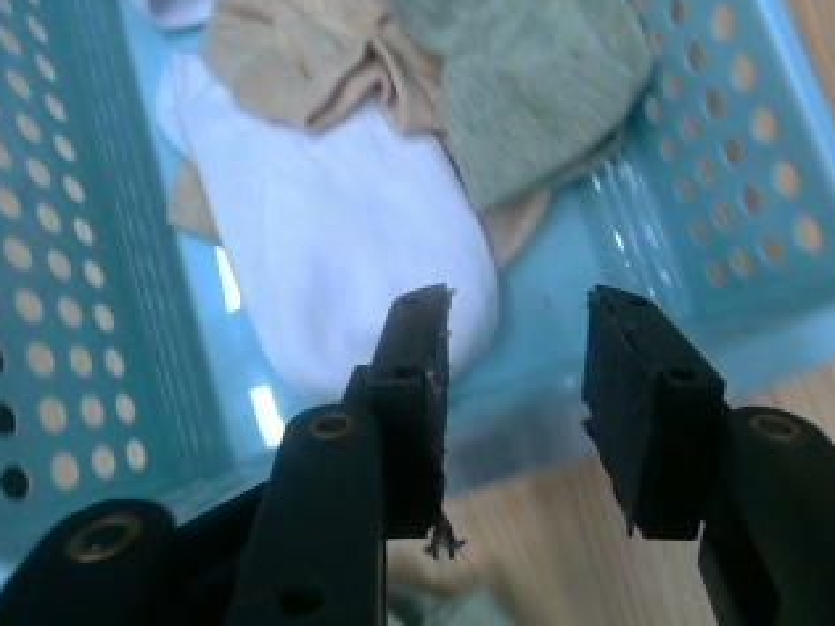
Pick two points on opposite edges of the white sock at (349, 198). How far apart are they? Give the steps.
Physical size ≈ 7.8 cm
Edge pixels: (229, 253), (443, 156)
Size in pixels = sqrt((443 - 229)^2 + (253 - 156)^2) = 235 px
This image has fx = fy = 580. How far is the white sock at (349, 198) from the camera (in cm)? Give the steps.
Distance = focal length * physical size / size in pixels = 580 * 7.8 / 235 = 19.3 cm
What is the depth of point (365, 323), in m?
0.182
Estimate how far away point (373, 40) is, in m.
0.189
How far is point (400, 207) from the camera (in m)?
0.190
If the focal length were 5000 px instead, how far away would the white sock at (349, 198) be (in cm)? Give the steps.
Distance = focal length * physical size / size in pixels = 5000 * 7.8 / 235 = 166.0 cm
